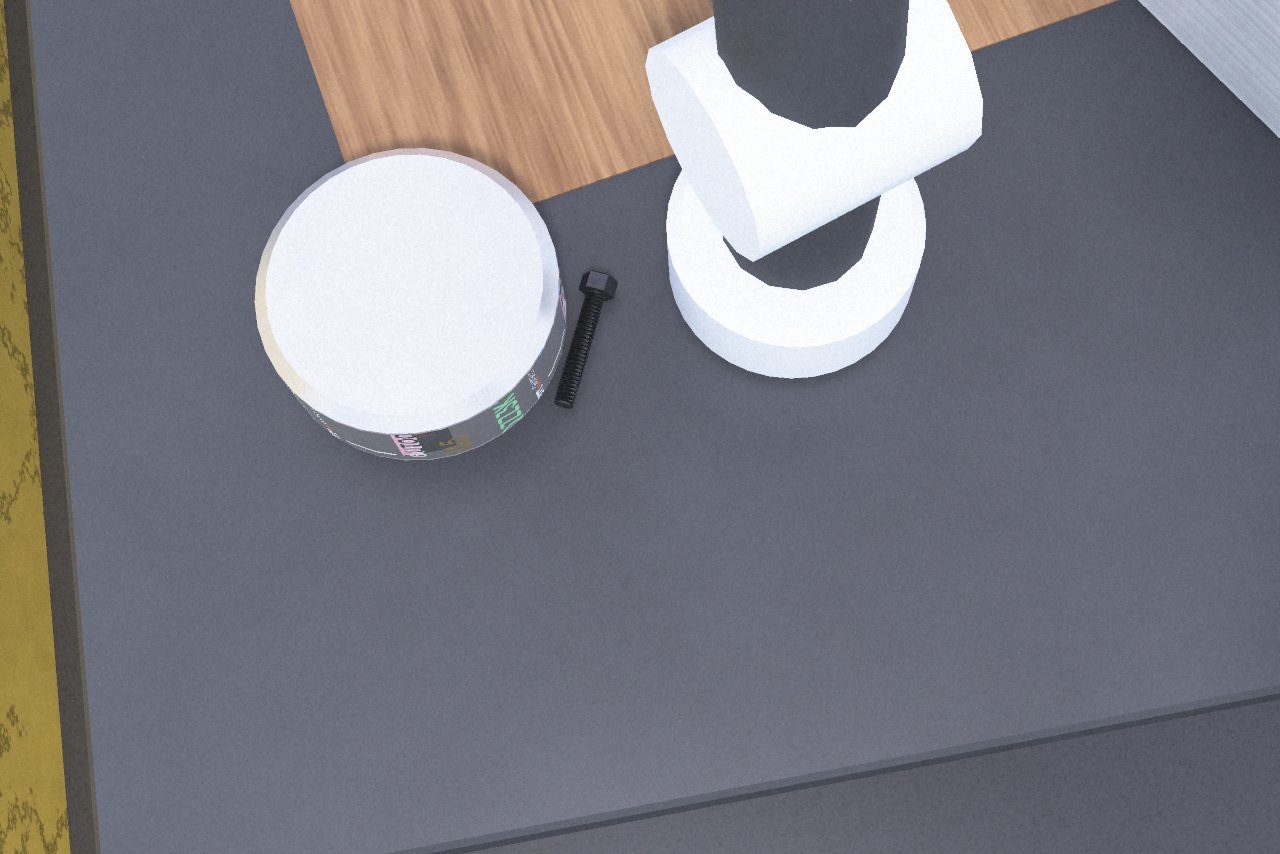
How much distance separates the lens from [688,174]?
415 mm

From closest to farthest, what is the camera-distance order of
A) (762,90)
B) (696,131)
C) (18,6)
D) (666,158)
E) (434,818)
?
(762,90), (696,131), (434,818), (666,158), (18,6)

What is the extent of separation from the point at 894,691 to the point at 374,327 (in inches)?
6.84

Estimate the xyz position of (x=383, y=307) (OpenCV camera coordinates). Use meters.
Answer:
(-0.070, -0.033, 0.458)

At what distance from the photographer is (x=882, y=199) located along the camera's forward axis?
46.2 cm

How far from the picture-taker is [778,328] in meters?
0.45

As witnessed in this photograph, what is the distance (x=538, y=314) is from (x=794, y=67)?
13.0cm

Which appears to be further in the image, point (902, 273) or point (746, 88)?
point (902, 273)

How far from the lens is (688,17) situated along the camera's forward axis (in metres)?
0.52

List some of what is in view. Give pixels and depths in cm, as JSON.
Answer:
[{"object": "can", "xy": [412, 303], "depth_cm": 45.8}]

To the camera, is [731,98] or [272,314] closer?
[731,98]

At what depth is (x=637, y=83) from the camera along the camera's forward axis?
0.51 meters

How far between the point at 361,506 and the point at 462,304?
68 mm

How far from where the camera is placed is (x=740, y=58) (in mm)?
356

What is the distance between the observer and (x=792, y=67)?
1.144ft

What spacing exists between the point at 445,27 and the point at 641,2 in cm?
6.2

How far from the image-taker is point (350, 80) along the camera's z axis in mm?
517

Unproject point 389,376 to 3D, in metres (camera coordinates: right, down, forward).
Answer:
(-0.068, -0.014, 0.452)
